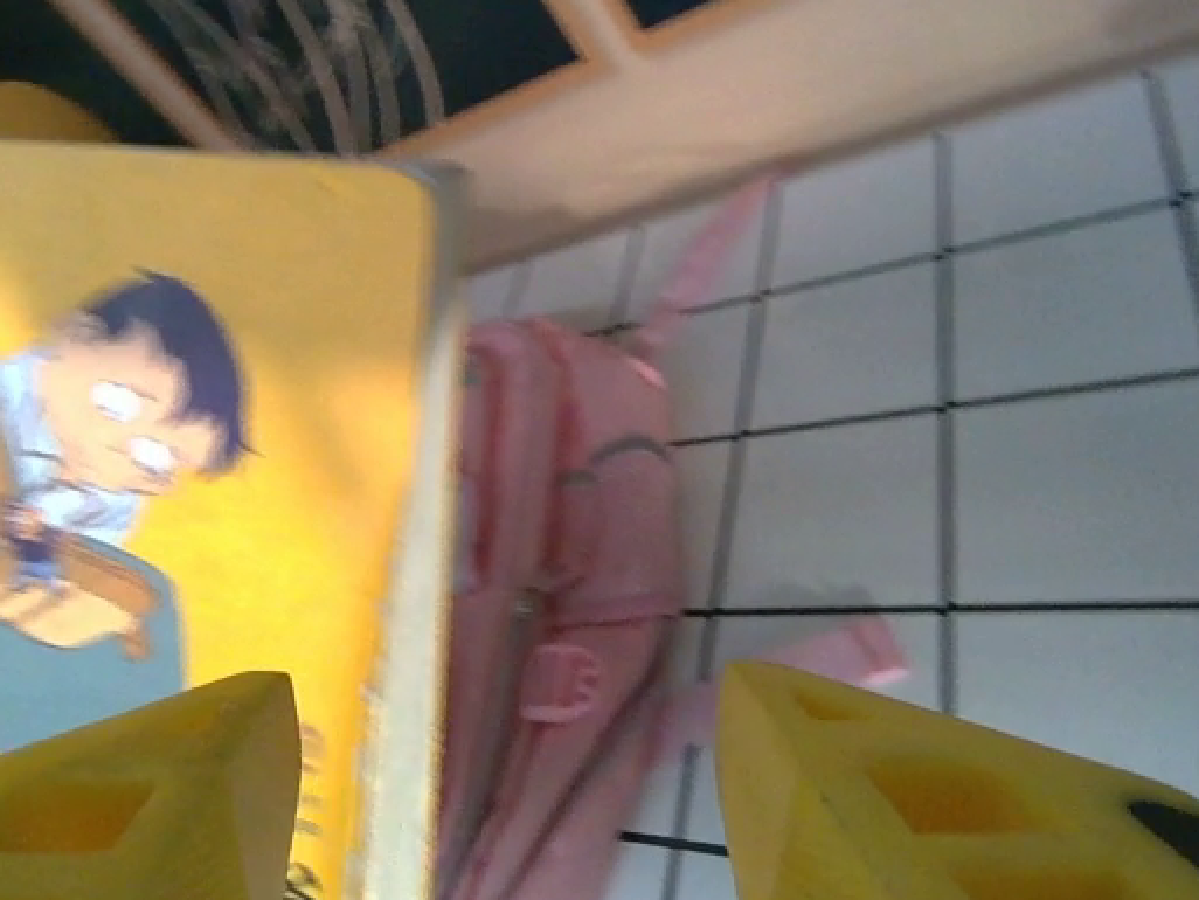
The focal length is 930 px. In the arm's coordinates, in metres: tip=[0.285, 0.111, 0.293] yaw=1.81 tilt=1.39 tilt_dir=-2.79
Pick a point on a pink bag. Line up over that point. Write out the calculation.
Pink bag: pixel (604, 578)
Going straight down, the gripper lands: below the picture
Offset right in the picture ~ -0.099 m
Offset up in the picture ~ 0.224 m
Picture right, in the arm's axes = (cos(yaw), sin(yaw)) = (cos(1.81), sin(1.81)) = (-0.237, 0.972)
Picture up, in the arm's axes = (-sin(yaw), cos(yaw)) = (-0.972, -0.237)
Move = offset right * picture right + offset up * picture up = -0.099 * (-0.237, 0.972) + 0.224 * (-0.972, -0.237) = (-0.194, -0.149) m
New position = tip + move = (0.285, 0.111) + (-0.194, -0.149) = (0.091, -0.038) m
Distance to move = sqrt((-0.194)**2 + (-0.149)**2) = 0.245 m
Lined up already (within 0.02 m)? 0.245 >= 0.02, so no
